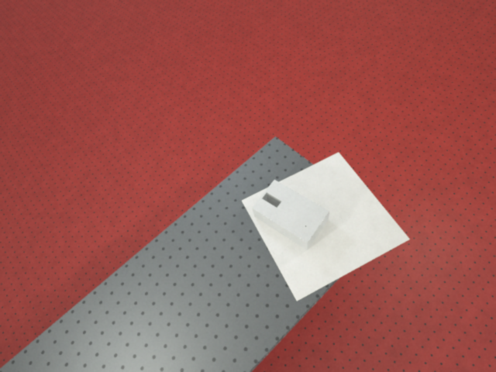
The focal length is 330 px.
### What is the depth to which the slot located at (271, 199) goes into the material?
44 millimetres

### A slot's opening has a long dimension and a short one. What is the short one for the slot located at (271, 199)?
29 millimetres

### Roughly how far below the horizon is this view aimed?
59°

